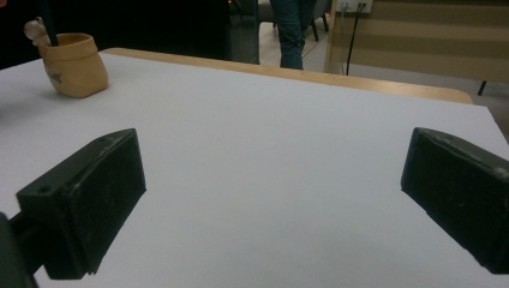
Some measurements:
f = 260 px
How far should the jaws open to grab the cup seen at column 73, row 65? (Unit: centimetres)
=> 7.9
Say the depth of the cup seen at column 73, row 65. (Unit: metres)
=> 0.367
